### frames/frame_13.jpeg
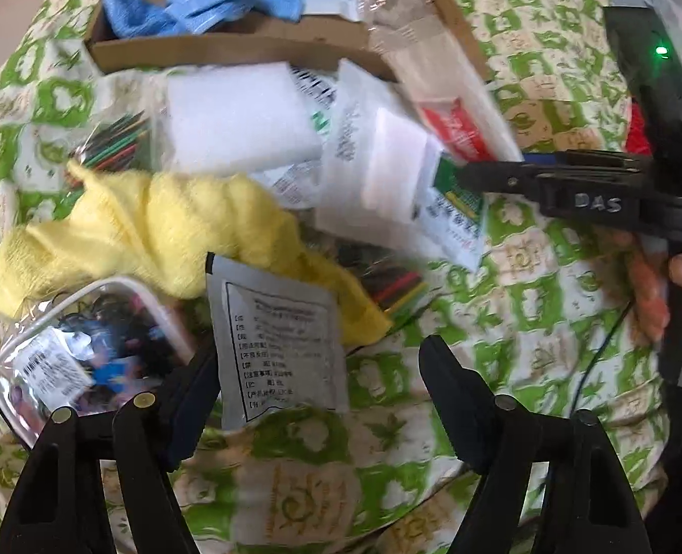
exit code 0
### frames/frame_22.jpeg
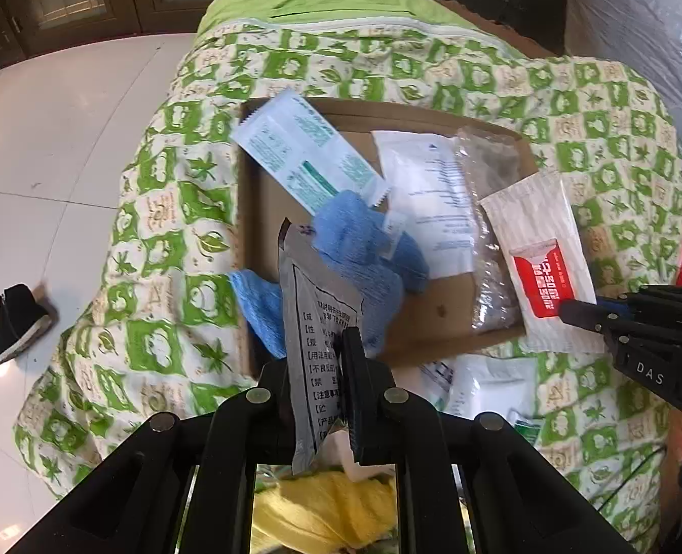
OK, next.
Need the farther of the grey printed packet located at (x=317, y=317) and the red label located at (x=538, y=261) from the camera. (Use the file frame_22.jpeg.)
the red label
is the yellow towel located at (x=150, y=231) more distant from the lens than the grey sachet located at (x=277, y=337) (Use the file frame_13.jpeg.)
no
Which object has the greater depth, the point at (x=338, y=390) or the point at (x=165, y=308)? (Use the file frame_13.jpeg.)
the point at (x=338, y=390)
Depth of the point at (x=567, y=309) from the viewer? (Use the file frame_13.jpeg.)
about 0.177m
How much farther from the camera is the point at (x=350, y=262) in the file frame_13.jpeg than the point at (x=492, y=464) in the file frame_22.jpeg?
0.132m
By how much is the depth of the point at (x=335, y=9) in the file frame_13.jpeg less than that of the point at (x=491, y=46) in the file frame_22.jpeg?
0.107m
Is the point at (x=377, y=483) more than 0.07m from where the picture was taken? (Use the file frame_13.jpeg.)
yes
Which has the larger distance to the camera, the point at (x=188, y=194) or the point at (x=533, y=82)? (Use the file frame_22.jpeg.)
the point at (x=533, y=82)
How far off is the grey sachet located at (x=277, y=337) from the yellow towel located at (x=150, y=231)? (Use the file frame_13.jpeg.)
about 0.070m
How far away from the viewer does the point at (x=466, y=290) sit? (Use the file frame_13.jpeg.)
about 0.224m
